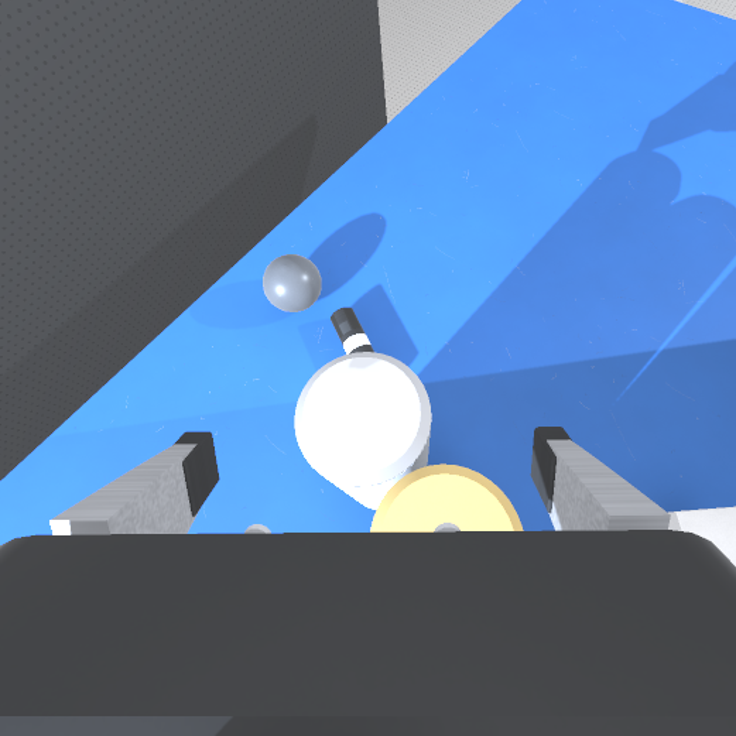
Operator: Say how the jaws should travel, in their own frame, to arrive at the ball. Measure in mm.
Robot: 69 mm to the left, 19 mm up, 188 mm forward.
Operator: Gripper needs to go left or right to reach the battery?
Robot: Left.
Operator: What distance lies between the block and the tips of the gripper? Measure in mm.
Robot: 216 mm.
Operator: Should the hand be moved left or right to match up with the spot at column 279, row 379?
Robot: Left.
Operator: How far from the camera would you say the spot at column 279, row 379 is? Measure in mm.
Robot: 317 mm.
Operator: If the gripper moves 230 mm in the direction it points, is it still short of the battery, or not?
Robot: No.
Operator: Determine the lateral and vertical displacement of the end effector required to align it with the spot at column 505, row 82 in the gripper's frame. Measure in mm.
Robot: 111 mm to the right, 189 mm up.
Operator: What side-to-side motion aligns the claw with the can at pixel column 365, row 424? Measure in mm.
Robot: 5 mm to the left.
